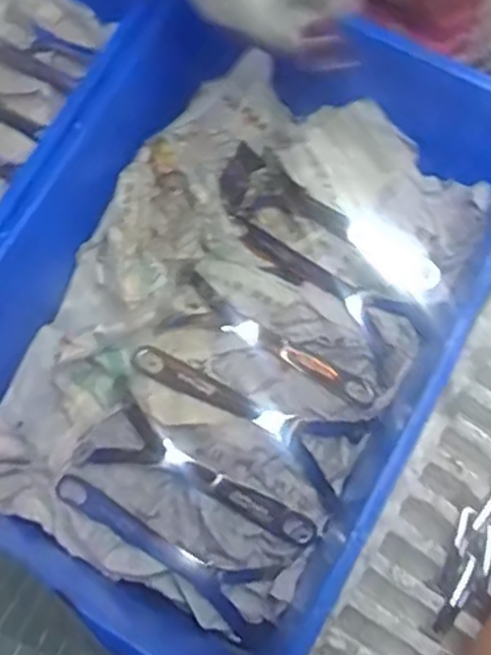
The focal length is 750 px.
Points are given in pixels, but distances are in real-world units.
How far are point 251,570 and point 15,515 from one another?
0.208m

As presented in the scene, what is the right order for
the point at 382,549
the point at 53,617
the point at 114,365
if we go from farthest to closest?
the point at 114,365 → the point at 382,549 → the point at 53,617

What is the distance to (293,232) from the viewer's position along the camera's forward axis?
0.723 m

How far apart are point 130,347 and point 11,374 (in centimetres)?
11.1

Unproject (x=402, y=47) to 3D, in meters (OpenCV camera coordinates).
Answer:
(0.131, -0.233, 0.614)

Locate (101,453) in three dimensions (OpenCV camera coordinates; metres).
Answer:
(-0.128, 0.112, 0.672)

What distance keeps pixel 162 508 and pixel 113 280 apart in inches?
8.18

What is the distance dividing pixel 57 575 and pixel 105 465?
9.8 cm

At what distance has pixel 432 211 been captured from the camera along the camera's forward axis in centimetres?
71.3

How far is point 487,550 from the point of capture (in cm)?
67.6

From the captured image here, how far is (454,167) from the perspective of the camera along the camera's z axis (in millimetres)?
709

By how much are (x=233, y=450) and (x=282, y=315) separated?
0.425 feet

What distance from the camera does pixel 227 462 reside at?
64.9cm

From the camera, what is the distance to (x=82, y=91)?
613 mm

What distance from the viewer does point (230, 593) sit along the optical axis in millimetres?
657

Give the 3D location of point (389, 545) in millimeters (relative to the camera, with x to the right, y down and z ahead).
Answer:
(119, 181, 634)

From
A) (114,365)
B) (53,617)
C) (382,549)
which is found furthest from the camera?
(114,365)

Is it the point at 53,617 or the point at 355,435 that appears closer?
the point at 53,617

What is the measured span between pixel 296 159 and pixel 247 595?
0.409 meters

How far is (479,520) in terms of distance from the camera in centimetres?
66.1

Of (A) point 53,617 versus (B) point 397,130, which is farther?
(B) point 397,130

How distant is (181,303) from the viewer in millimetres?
690

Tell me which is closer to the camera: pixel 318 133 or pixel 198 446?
pixel 198 446
